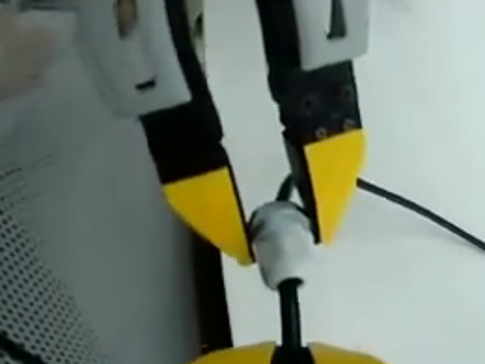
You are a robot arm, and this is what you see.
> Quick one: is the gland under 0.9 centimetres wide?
Nope
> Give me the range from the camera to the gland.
~12.6 centimetres
